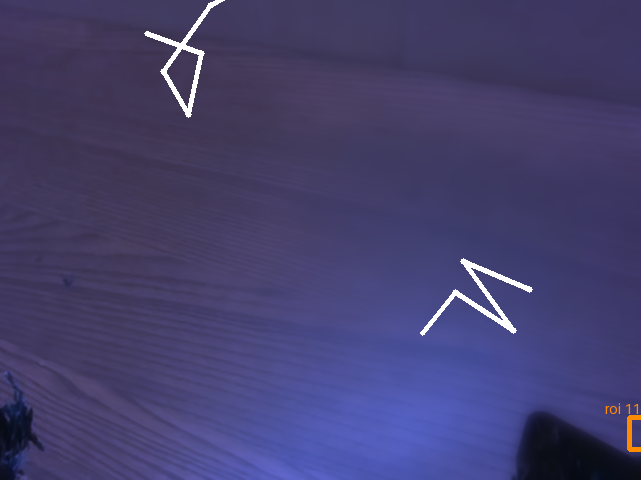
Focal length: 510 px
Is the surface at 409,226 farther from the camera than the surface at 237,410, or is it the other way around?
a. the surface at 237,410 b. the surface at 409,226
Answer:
b. the surface at 409,226
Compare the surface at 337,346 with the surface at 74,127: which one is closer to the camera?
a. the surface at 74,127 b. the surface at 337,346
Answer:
b. the surface at 337,346
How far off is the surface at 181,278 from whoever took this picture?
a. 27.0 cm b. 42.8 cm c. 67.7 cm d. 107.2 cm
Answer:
b. 42.8 cm
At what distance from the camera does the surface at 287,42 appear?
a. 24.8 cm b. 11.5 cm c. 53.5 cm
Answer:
c. 53.5 cm
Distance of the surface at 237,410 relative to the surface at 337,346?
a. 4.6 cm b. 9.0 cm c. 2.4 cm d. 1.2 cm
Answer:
b. 9.0 cm
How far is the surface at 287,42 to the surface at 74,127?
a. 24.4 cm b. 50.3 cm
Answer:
a. 24.4 cm
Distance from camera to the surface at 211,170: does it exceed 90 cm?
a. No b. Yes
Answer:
a. No
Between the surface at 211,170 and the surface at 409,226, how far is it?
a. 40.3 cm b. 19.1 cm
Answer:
b. 19.1 cm
